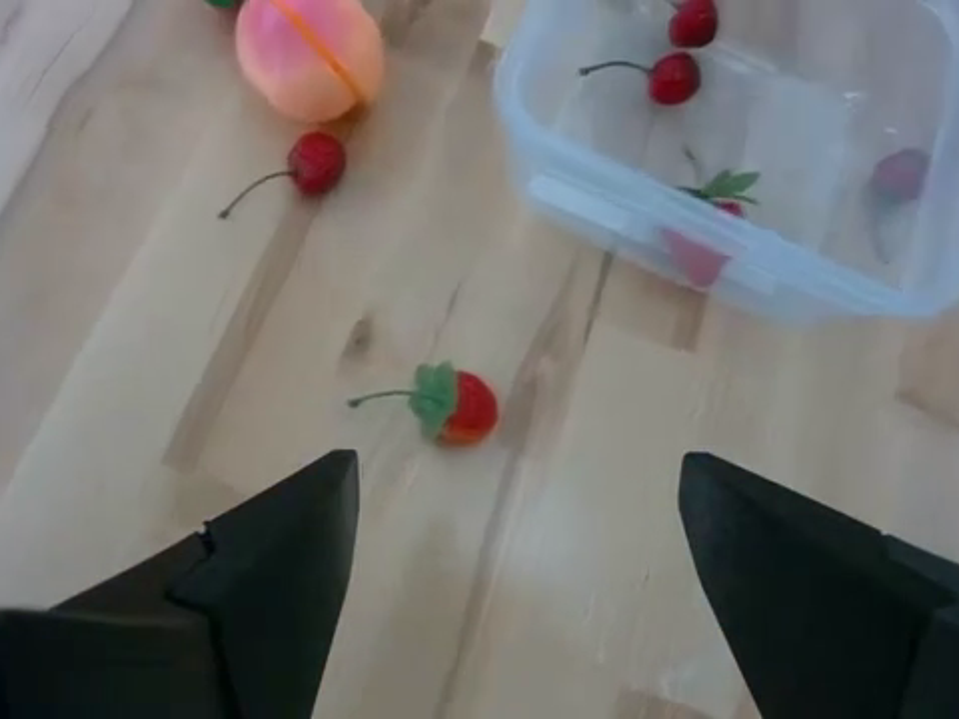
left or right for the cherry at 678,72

right

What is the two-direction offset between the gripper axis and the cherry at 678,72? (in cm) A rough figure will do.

9 to the right; 8 up

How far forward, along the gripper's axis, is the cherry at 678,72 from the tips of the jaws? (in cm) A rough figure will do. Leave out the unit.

22

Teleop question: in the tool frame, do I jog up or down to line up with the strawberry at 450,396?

down

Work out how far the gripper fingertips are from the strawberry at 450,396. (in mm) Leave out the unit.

121

